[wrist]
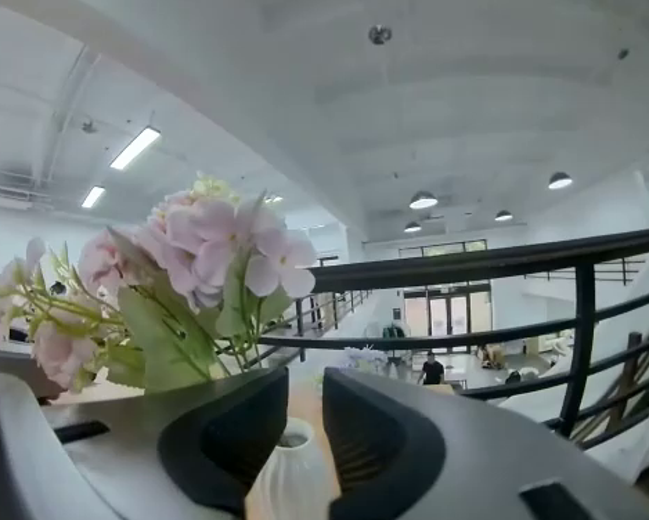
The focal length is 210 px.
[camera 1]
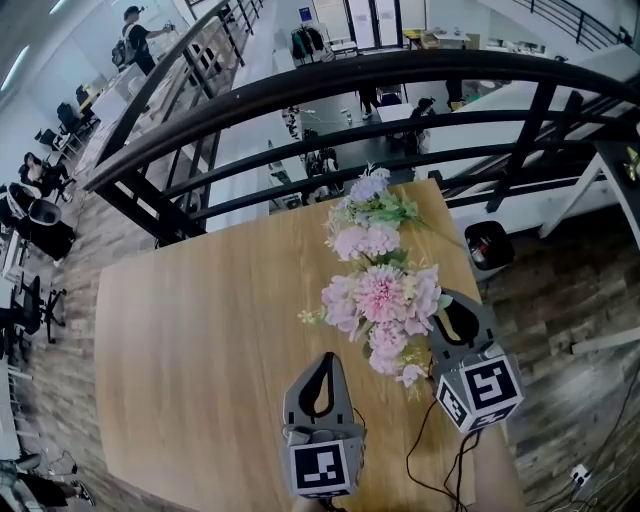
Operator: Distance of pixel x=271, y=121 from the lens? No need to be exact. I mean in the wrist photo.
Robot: 5 ft
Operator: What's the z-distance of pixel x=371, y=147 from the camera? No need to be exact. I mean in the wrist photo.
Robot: 13 ft
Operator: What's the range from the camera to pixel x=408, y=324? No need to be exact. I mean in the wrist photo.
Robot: 19 ft
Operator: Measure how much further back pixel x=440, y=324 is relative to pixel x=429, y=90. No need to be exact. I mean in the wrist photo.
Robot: 10 ft
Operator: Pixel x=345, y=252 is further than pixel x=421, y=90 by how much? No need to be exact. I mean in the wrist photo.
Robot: 9 ft
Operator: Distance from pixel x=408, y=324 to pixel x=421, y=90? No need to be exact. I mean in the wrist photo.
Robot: 19 ft
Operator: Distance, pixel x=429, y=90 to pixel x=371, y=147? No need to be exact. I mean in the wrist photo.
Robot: 5 ft
